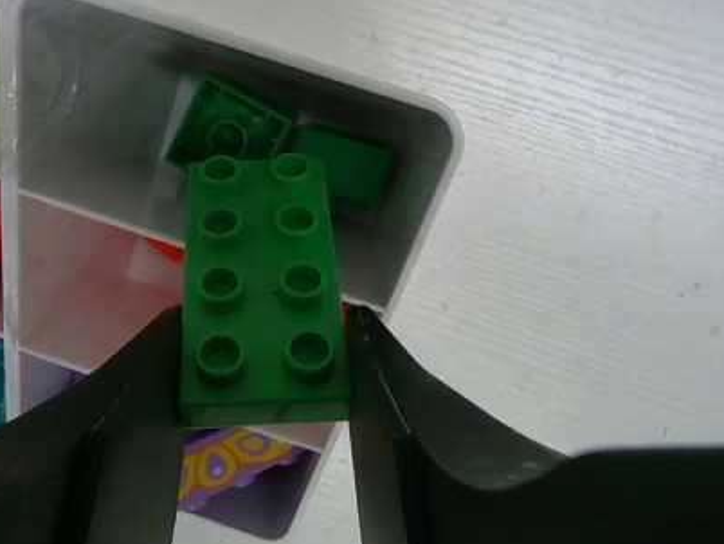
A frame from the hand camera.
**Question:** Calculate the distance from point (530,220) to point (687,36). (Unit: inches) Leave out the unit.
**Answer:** 3.4

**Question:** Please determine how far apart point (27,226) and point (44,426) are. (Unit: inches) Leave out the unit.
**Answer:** 4.1

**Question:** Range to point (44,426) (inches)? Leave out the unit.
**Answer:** 3.3

